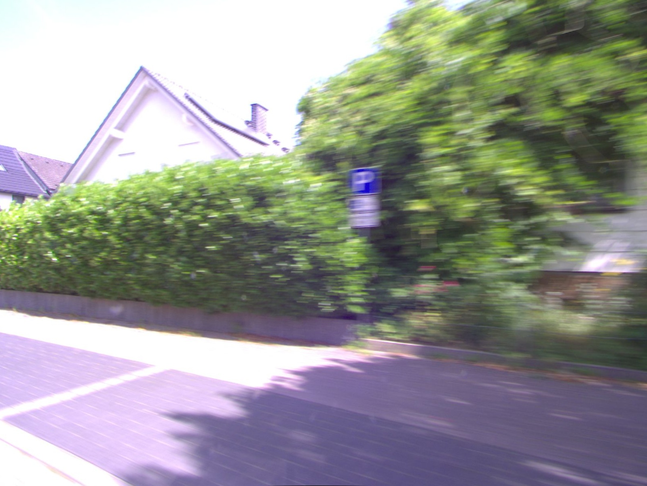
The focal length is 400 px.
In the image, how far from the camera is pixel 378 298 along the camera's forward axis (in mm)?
6384

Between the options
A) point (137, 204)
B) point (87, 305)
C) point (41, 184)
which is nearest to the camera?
point (137, 204)

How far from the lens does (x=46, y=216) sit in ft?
29.8

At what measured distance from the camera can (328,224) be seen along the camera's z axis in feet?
20.4

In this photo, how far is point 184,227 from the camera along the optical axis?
23.2 ft

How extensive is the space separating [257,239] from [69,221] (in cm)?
495

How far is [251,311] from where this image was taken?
23.3ft

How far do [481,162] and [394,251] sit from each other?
79.6 inches

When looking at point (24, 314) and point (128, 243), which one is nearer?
point (128, 243)

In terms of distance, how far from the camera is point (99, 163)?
17459mm

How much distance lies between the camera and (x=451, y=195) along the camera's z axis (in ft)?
19.8

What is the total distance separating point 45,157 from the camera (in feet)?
111

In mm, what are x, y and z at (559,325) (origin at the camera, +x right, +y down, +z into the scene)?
(3638, 1226, 6196)

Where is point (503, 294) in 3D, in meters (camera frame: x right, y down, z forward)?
(2.54, 0.70, 5.66)

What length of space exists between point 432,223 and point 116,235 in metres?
6.17

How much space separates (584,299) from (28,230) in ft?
39.8

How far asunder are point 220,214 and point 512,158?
4.71m

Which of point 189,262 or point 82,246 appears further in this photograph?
point 82,246

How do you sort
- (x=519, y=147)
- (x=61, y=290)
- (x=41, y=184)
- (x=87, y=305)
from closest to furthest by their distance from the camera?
1. (x=519, y=147)
2. (x=87, y=305)
3. (x=61, y=290)
4. (x=41, y=184)

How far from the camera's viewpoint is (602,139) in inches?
262

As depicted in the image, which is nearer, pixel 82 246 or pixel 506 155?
pixel 506 155

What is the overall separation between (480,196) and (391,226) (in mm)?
1415

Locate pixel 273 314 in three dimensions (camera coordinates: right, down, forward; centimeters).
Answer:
(-87, 118, 681)
